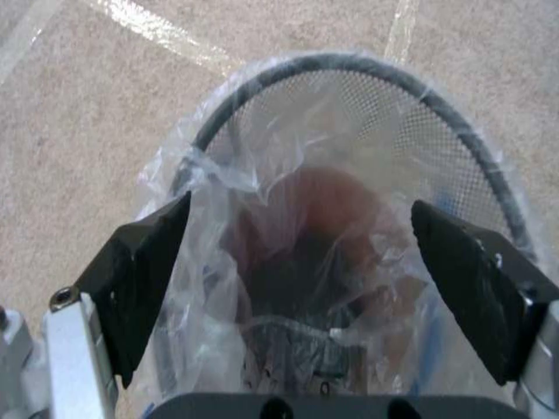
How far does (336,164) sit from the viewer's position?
0.261 metres

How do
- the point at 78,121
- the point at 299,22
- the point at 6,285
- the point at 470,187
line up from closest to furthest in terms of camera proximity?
the point at 470,187 < the point at 6,285 < the point at 78,121 < the point at 299,22

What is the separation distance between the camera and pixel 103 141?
46.4 cm

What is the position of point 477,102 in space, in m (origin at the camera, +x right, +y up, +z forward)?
(0.370, 0.151, 0.533)

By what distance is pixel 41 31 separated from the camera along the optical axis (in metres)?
0.505

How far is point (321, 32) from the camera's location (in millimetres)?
548

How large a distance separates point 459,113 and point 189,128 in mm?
181

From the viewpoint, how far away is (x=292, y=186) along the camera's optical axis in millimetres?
262

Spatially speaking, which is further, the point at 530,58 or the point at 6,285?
the point at 530,58

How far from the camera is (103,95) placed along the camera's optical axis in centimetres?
48.4

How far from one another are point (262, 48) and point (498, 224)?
1.477 ft

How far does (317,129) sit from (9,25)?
614mm

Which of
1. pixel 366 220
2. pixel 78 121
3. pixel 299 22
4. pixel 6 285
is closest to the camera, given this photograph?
pixel 366 220

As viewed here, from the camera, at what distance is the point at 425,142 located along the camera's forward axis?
21.4 cm

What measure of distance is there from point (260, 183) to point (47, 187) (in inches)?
16.36

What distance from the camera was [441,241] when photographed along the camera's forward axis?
110mm

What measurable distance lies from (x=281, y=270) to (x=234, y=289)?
0.344 feet

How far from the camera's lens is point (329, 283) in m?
0.320

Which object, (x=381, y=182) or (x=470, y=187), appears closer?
(x=470, y=187)

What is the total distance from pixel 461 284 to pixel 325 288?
0.230 m

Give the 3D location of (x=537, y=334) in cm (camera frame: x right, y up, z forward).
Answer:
(6.9, -2.5, 7.7)

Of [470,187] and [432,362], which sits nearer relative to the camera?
[470,187]

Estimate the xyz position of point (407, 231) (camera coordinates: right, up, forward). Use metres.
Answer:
(0.111, -0.015, 0.250)
